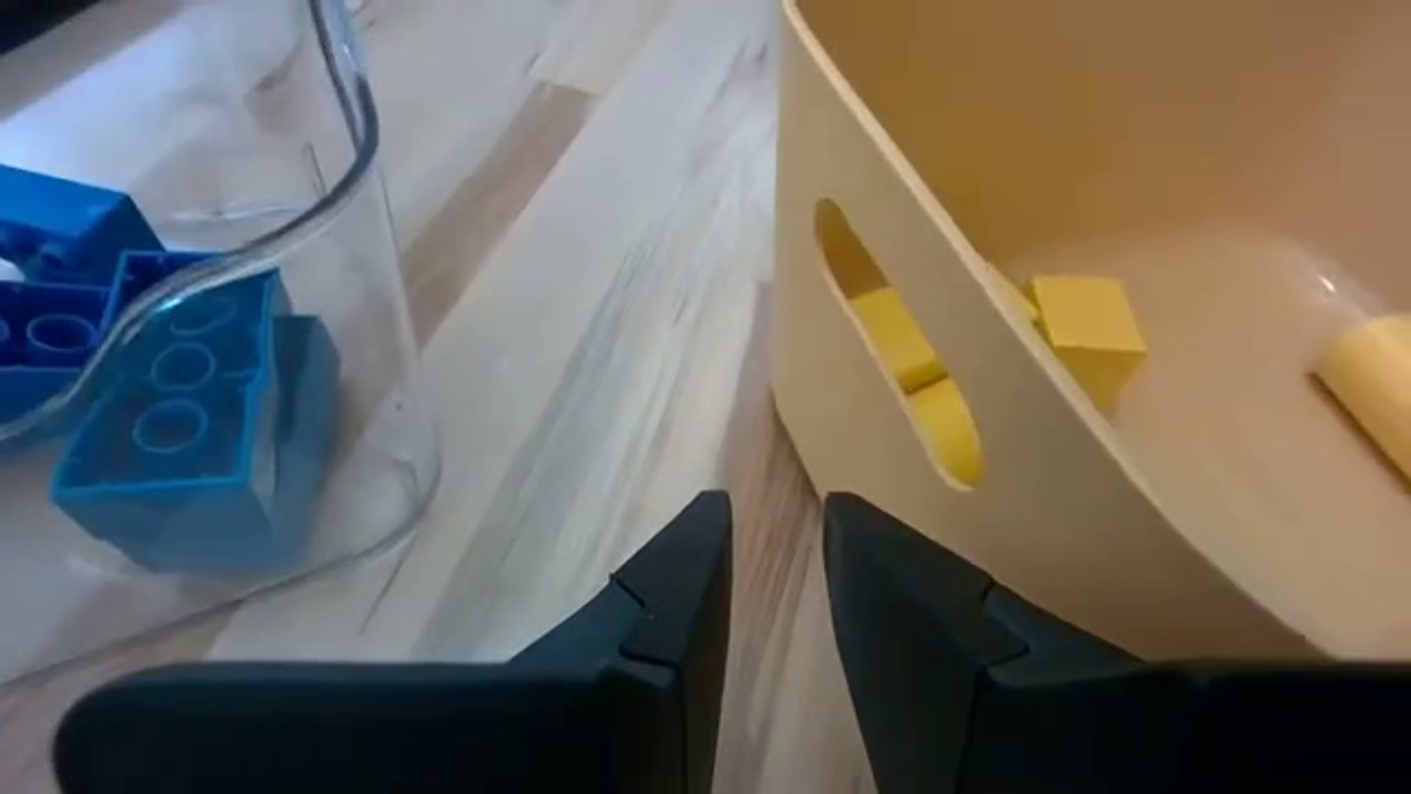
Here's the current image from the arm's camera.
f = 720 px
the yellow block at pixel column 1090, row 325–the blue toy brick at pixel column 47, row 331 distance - 26.1cm
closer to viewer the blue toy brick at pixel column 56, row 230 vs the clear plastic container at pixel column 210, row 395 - the clear plastic container
